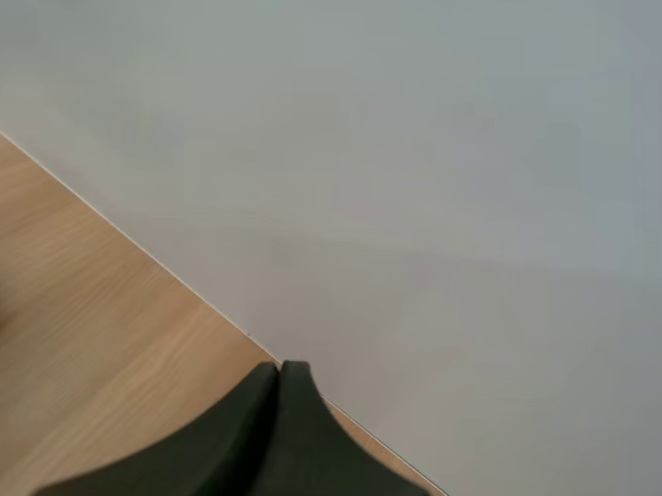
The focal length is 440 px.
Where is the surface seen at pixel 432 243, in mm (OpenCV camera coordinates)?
(65, -3, 283)

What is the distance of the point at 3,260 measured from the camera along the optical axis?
0.45 meters

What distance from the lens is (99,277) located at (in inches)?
18.61

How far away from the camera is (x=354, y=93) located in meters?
0.26

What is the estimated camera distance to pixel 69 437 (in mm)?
375

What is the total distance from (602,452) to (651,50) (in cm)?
26.0

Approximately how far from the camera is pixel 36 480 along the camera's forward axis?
349 mm

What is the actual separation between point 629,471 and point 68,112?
0.56 meters

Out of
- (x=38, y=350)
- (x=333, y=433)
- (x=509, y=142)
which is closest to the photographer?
(x=333, y=433)

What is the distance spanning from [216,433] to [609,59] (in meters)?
0.21

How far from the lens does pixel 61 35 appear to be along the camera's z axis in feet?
1.21

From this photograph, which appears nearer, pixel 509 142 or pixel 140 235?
pixel 509 142

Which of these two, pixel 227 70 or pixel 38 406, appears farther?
pixel 38 406

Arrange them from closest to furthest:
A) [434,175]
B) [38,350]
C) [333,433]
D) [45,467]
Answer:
[333,433] < [434,175] < [45,467] < [38,350]

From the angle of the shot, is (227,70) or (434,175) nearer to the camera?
(434,175)

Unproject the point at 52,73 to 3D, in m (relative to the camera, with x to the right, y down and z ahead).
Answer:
(-0.258, -0.162, 0.409)

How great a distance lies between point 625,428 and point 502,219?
166 millimetres

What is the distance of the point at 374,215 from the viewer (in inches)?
11.66

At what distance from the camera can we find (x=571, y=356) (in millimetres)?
272

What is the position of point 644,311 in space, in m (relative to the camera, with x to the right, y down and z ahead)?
(0.168, 0.034, 0.232)

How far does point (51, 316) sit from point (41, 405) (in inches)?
3.53

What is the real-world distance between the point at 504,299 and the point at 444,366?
0.09 m

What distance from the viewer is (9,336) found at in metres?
0.41
